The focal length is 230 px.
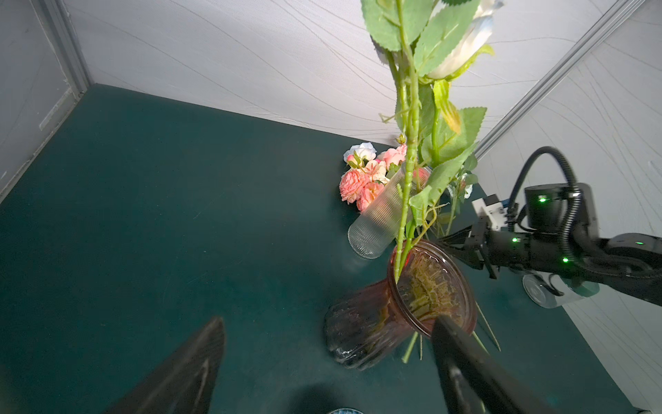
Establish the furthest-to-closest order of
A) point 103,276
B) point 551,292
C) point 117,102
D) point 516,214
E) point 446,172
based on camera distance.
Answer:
point 551,292
point 117,102
point 516,214
point 103,276
point 446,172

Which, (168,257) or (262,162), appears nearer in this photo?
(168,257)

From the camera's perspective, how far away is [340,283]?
427 millimetres

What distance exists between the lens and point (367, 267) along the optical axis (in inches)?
18.34

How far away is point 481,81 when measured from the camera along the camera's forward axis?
67.2cm

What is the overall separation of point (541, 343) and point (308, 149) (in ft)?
2.209

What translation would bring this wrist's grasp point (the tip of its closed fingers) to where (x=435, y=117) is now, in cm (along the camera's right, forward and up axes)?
(7.5, 6.4, 10.4)

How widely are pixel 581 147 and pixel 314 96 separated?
74.0 centimetres

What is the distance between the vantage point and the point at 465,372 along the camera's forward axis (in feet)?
0.247

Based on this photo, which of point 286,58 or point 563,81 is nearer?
point 286,58

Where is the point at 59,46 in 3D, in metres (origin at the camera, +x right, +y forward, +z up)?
(-0.509, 0.438, 0.275)

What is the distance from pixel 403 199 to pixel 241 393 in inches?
12.13

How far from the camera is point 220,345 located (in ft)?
0.307

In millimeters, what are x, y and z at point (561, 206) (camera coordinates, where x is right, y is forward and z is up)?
(326, 321, -7)

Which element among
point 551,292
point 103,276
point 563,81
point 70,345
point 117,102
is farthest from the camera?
point 563,81

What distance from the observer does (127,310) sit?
0.306m

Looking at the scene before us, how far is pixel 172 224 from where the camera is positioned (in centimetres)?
38.8

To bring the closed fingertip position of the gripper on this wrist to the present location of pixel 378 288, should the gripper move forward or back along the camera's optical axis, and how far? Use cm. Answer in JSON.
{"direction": "forward", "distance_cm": 17.5}

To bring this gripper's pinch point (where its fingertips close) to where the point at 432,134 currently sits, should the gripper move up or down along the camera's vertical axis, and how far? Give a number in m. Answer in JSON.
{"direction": "up", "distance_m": 0.097}

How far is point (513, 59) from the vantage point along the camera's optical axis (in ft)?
2.091

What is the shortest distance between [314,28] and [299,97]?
15.5 centimetres

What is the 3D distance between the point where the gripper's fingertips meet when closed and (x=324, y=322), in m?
0.312

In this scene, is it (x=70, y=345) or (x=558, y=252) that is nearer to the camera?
(x=70, y=345)

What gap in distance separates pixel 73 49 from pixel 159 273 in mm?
472

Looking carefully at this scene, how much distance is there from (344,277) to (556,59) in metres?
0.839

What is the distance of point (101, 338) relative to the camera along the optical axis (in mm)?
282

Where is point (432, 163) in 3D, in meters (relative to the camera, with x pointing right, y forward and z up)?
(0.084, 0.186, 0.028)
